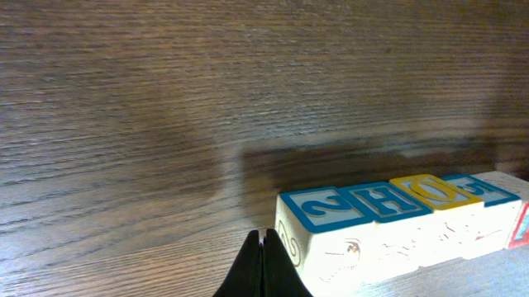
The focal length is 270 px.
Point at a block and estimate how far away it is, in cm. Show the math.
Pixel: (497, 218)
Endpoints: (478, 177), (497, 250)
Span in the image = √((497 - 478)² + (250 - 177)²) = 75 px
True span ≈ 3.9 cm
Depth = focal length · true span / span in the image = 270 · 3.9 / 75 = 14.0 cm
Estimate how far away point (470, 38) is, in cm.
12.8
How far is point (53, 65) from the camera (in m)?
0.078
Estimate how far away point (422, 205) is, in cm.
11.7
